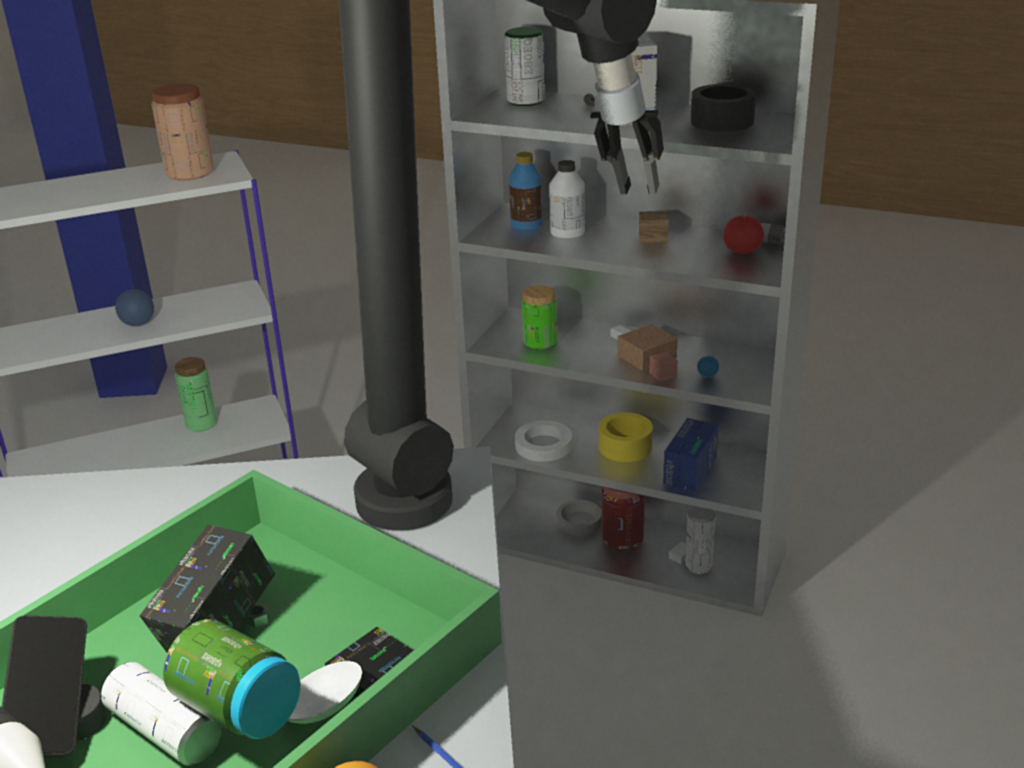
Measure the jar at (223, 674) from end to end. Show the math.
Real span ≈ 13.5 cm
Endpoints: (171, 646), (292, 712)
Apparent span = √((292 − 171)² + (712 − 646)²) = 138 px
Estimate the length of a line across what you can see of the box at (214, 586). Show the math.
Real span ≈ 15.6 cm
Endpoints: (166, 652), (252, 536)
Apparent span = √((252 − 166)² + (652 − 536)²) = 144 px
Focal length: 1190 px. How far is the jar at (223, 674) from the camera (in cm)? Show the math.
Depth = focal length × real span / apparent span = 1190 × 13.5 / 138 = 116.4 cm
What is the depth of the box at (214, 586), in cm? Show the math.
Depth = focal length × real span / apparent span = 1190 × 15.6 / 144 = 128.9 cm
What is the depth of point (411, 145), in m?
1.310
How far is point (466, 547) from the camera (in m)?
1.469
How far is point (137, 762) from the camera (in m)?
1.185
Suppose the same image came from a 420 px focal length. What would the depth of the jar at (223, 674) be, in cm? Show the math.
Depth = focal length × real span / apparent span = 420 × 13.5 / 138 = 41.1 cm
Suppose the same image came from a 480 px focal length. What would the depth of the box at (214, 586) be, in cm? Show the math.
Depth = focal length × real span / apparent span = 480 × 15.6 / 144 = 52.0 cm
